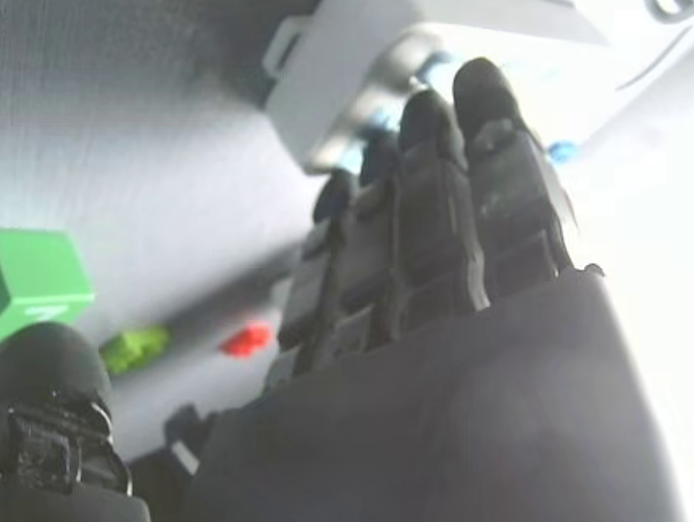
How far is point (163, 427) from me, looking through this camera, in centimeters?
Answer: 56.4 cm
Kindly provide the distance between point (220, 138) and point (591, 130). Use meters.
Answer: 0.359 m
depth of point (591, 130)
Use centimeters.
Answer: 43.8 cm
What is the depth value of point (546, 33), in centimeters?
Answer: 19.2 cm
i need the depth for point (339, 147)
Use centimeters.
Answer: 17.0 cm
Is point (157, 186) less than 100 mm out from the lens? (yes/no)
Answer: no
